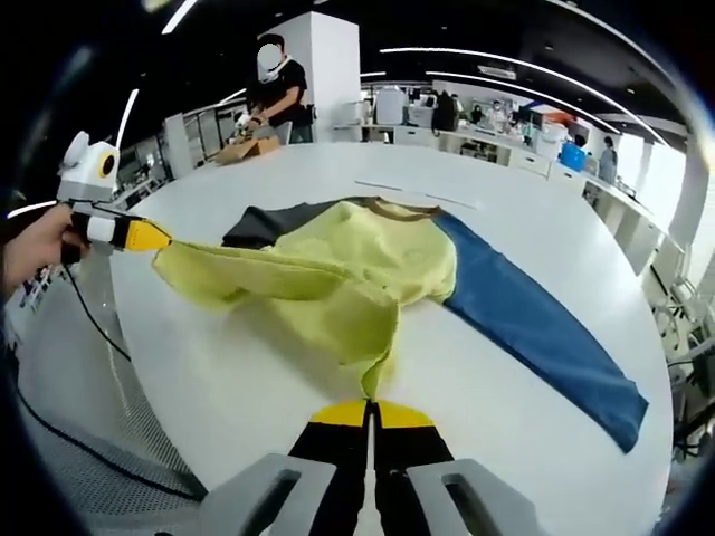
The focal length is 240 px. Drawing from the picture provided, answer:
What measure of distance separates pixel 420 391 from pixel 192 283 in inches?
9.19

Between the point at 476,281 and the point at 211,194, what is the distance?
768 mm

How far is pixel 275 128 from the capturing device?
1199 mm

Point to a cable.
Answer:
(92, 319)

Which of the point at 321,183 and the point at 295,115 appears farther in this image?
the point at 295,115

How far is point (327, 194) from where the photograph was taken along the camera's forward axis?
1.555ft

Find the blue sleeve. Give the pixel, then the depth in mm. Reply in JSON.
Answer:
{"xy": [525, 335], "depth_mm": 200}

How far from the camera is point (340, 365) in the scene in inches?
7.42

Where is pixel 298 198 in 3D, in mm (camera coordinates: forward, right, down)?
(472, -147, -198)

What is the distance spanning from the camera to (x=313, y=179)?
567 mm

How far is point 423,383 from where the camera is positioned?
0.173m

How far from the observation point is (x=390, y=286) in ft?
0.802

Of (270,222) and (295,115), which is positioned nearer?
(270,222)

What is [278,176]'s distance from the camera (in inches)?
24.64

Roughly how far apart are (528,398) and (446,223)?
0.285 meters

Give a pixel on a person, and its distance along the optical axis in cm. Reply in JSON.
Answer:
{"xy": [279, 95], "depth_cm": 105.5}

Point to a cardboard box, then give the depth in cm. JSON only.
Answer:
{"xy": [248, 149], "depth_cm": 98.6}

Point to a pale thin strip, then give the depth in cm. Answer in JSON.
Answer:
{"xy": [413, 192], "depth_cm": 47.0}

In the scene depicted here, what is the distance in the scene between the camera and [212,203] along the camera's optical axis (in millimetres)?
526

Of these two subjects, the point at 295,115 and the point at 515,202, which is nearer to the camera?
the point at 515,202

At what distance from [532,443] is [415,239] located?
0.283 metres

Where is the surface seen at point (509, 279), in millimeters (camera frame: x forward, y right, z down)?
(261, 181, -12)
